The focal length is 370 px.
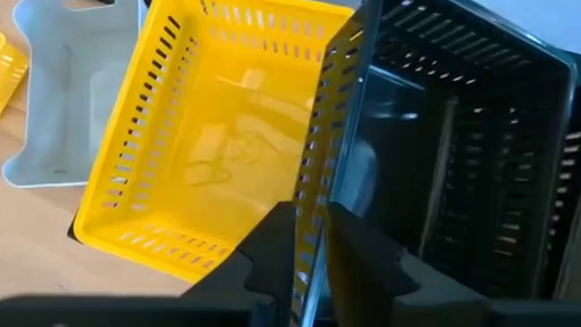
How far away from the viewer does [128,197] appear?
8.57 inches

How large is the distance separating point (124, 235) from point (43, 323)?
0.626 feet

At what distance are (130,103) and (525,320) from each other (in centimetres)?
20.7

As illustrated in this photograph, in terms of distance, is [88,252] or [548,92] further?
[88,252]

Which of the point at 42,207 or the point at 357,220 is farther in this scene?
the point at 42,207

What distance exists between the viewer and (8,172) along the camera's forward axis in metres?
0.332

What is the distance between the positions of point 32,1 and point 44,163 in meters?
0.169

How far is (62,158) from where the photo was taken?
0.403 metres

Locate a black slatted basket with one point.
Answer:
[465,170]

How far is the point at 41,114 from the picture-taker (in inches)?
14.97

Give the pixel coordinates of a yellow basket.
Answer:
(221, 140)

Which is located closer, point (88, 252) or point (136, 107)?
point (136, 107)

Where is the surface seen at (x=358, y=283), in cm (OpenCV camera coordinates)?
(1.3, 2.3, 7.3)

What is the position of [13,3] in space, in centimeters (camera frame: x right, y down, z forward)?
(-35.6, -20.4, 44.7)

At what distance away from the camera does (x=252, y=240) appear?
0.078m

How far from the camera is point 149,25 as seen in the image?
0.202 meters

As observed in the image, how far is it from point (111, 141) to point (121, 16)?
10.76 inches

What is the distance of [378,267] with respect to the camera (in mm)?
68

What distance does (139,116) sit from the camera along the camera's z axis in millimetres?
212
